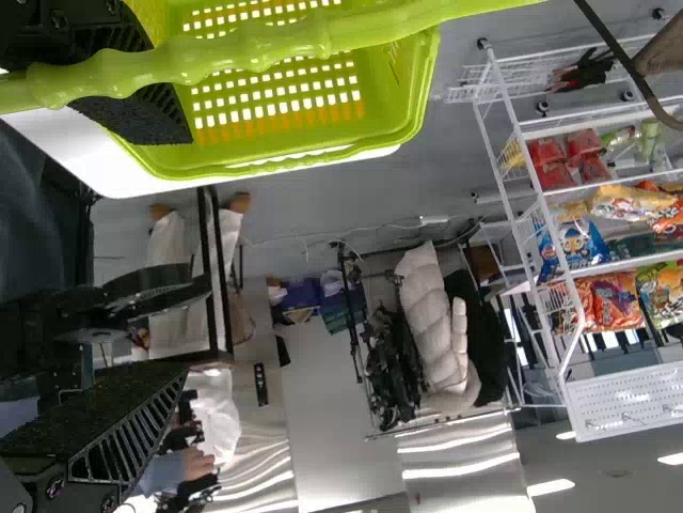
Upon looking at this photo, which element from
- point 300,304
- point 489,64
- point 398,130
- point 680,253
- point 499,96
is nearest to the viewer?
point 398,130

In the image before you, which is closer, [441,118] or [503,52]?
[503,52]

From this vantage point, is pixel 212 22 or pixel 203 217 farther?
pixel 203 217

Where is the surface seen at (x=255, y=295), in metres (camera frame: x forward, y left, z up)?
(3.934, 0.797, -0.404)

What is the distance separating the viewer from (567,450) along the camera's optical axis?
6.202 metres

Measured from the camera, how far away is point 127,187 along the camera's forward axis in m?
0.810

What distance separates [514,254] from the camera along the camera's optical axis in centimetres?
395.5

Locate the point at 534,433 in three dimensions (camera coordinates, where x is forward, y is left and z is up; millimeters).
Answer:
(7594, -3533, -3305)

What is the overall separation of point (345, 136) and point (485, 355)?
3154mm

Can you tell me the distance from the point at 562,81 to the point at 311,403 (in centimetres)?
405.0

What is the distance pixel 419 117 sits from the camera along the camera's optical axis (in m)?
0.374

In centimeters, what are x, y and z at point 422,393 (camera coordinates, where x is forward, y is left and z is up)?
(341.5, -66.4, -115.4)

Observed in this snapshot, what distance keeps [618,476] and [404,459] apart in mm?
3023

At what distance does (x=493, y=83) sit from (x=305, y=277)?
2917 mm

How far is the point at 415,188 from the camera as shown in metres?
2.807

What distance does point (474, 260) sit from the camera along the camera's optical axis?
3946mm

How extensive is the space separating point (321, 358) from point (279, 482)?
1.540 m

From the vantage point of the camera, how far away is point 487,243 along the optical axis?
157.15 inches

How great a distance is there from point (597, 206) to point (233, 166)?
4.823 ft

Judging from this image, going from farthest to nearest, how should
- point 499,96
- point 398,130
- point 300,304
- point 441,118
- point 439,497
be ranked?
point 300,304 → point 439,497 → point 441,118 → point 499,96 → point 398,130

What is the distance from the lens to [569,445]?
6.500 m

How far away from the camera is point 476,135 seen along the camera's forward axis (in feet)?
7.522

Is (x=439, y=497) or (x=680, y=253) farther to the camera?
(x=439, y=497)
